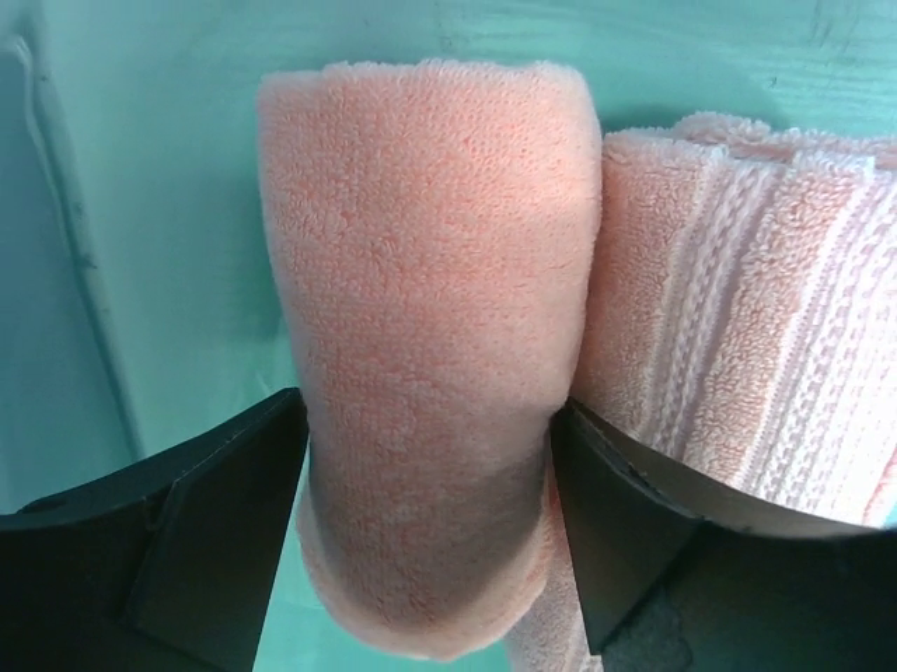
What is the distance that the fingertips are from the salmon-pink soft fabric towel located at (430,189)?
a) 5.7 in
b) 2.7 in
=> b
